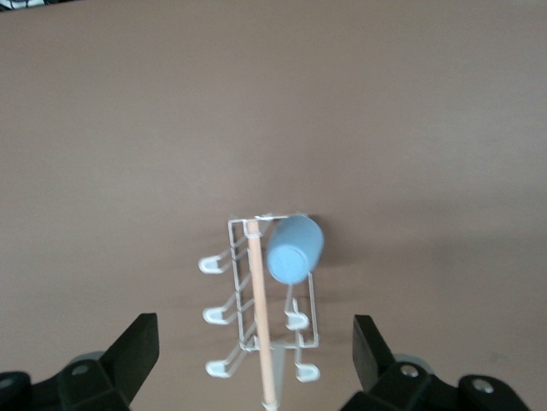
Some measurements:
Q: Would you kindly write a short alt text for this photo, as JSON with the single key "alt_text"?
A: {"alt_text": "A blue cup on a white wire rack with a wooden rod, with black gripper fingers at the lower corners"}
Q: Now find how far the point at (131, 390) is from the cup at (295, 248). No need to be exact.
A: 289 mm.
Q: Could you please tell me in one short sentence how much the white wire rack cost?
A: I'm sorry, but I can't tell the rack's price from the photo.
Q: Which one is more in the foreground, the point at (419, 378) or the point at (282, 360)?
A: The point at (419, 378).
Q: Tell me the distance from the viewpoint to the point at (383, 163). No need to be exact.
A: 547 mm.
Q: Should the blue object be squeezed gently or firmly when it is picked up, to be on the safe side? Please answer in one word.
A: Gently
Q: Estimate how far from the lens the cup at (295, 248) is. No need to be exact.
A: 400 mm.
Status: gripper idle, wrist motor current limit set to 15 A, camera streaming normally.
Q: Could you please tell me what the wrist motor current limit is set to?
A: It is 15 A.
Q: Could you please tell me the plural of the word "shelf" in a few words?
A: The plural is "shelves".
